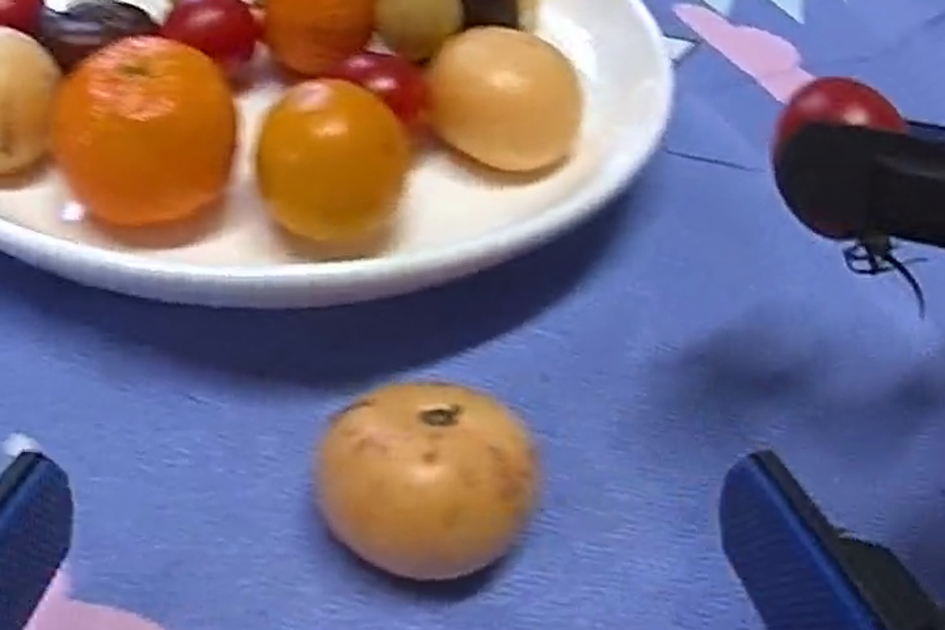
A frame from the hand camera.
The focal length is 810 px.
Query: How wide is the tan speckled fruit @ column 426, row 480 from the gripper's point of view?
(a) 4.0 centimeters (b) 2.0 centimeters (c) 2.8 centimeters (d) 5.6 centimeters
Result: a
